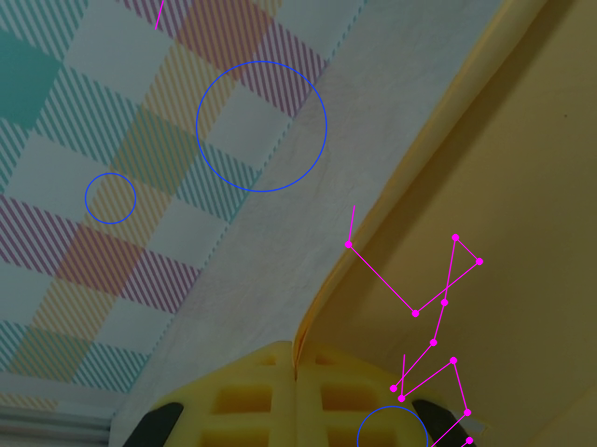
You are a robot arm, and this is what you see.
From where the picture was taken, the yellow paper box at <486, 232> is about 0.11 m away.
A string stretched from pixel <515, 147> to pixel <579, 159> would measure 0.02 m.
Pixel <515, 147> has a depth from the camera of 0.10 m.
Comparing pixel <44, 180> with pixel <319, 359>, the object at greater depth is pixel <44, 180>.
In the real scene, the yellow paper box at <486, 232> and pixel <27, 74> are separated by 0.48 m, point to point.
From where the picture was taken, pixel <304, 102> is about 0.47 m away.
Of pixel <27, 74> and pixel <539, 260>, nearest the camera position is pixel <539, 260>.
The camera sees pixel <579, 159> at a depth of 0.10 m.
